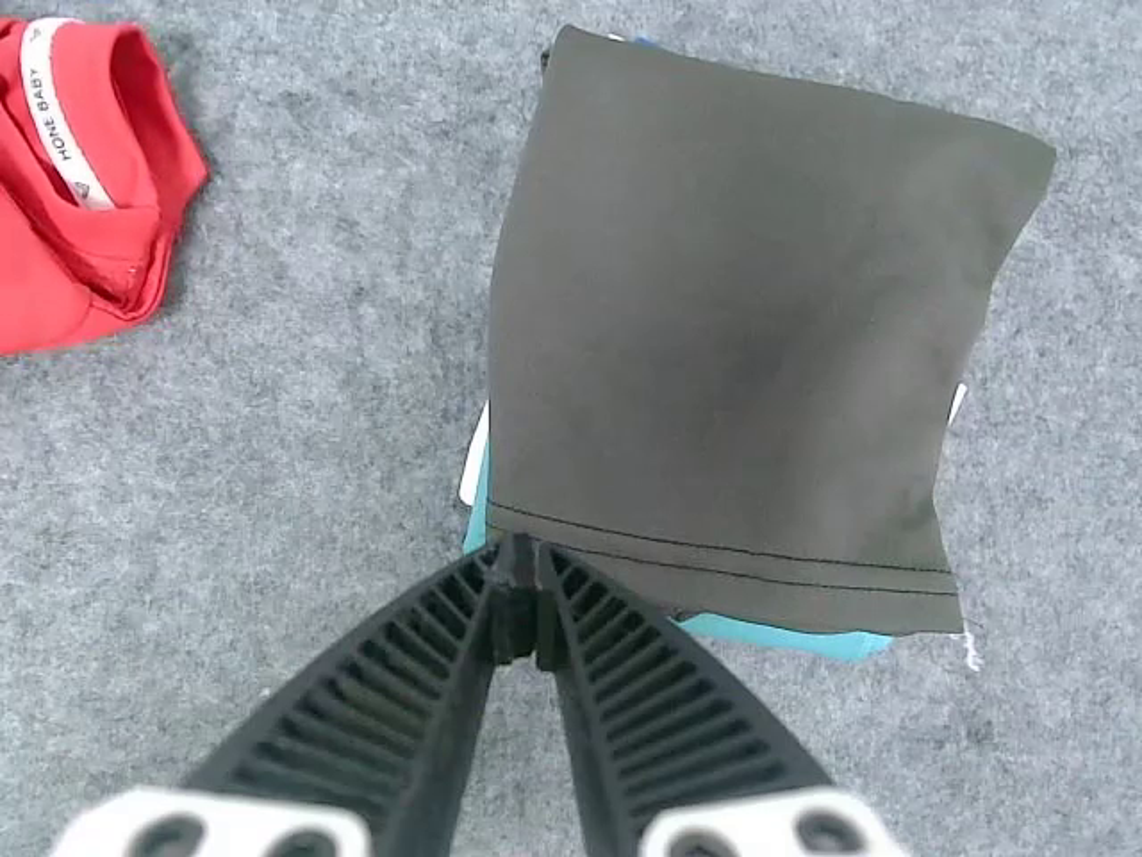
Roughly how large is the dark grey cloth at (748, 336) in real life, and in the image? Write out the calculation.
Real size ≈ 16.4 cm
Edges: (694, 609), (800, 81)
Size in pixels = √((800 − 694)² + (609 − 81)²) = 539 px
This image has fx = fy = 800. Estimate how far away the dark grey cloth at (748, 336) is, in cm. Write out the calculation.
Distance from the camera = focal length × real size ÷ size in pixels = 800 × 16.4 ÷ 539 = 24.3 cm
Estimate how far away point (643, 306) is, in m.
0.239
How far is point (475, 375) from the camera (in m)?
0.294
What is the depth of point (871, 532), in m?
0.239
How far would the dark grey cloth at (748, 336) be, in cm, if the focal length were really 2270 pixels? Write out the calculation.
Distance from the camera = focal length × real size ÷ size in pixels = 2270 × 16.4 ÷ 539 = 69.1 cm
